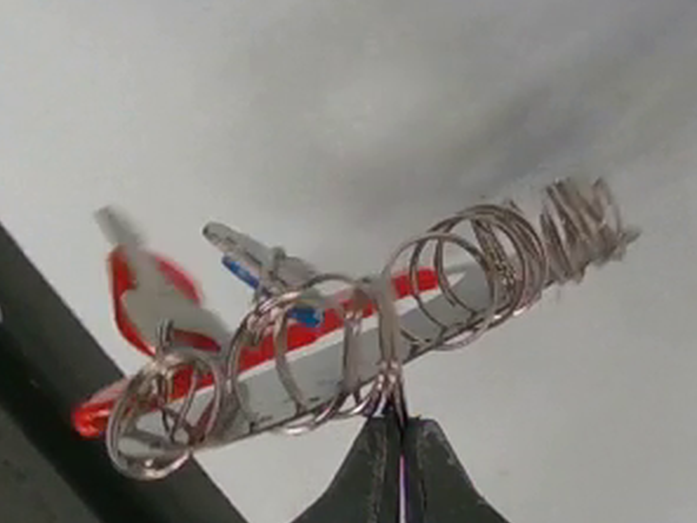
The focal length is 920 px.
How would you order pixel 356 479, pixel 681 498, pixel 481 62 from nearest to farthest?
pixel 356 479, pixel 481 62, pixel 681 498

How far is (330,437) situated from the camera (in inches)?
12.33

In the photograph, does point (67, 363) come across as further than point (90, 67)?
Yes

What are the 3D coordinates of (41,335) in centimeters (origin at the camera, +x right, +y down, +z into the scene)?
(-10.4, 2.6, 31.9)

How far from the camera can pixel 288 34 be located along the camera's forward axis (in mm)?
284

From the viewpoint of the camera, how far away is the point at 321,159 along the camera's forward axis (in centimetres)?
29.1

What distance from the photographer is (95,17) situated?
29.0cm

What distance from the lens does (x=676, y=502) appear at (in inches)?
11.85

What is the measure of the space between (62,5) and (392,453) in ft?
0.721

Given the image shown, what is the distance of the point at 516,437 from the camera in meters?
0.303

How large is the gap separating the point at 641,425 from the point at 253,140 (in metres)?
0.156

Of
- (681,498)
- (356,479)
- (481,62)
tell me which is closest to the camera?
(356,479)

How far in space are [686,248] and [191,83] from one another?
0.530ft

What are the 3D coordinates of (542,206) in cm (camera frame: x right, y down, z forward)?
(6.0, -1.7, 28.4)

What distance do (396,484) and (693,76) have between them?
20.7cm

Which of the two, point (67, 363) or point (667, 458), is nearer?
point (667, 458)

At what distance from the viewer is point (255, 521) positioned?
323mm

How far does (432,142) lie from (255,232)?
63mm

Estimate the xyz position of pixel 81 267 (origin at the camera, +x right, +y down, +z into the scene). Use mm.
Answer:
(-87, 2, 310)

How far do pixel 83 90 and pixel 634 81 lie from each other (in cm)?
16.9

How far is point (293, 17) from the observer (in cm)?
28.3

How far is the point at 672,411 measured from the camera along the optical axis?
29.4 cm

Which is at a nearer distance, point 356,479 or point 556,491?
point 356,479
